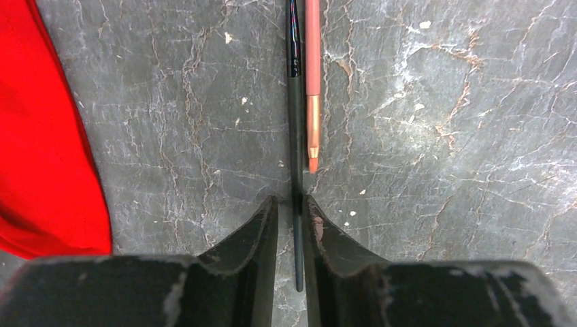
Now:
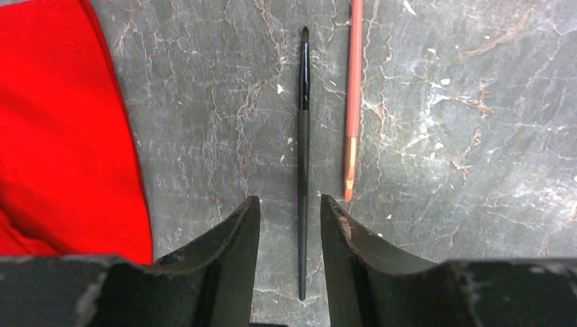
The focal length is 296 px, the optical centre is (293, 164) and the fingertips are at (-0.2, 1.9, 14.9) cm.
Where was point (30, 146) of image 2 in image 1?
out of view
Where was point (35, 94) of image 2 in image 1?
out of view
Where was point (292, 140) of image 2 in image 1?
[247, 100]
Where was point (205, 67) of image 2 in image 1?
[142, 12]
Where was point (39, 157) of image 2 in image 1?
out of view
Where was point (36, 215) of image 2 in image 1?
out of view
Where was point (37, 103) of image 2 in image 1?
out of view
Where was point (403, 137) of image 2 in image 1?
[375, 96]
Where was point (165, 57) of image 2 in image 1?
[95, 0]
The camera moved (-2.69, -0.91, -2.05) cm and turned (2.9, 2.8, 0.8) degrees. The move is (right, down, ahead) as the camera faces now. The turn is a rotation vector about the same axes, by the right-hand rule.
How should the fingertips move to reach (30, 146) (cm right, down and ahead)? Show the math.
Same point in image 1: out of view, so can't triangulate
Estimated depth: about 15.4 cm
Right of the camera: about -13.9 cm
Down from the camera: about -0.9 cm
Offset = (right, down, depth) - fingertips = (-13.9, -0.9, 15.4) - (-0.2, 1.9, 14.9) = (-13.7, -2.8, 0.5) cm
Is that point where the fingertips would close? no
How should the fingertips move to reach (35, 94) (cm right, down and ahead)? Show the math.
Same point in image 1: out of view, so can't triangulate
Estimated depth: about 14.4 cm
Right of the camera: about -12.7 cm
Down from the camera: about -3.5 cm
Offset = (right, down, depth) - fingertips = (-12.7, -3.5, 14.4) - (-0.2, 1.9, 14.9) = (-12.5, -5.4, -0.5) cm
Is that point where the fingertips would close? no
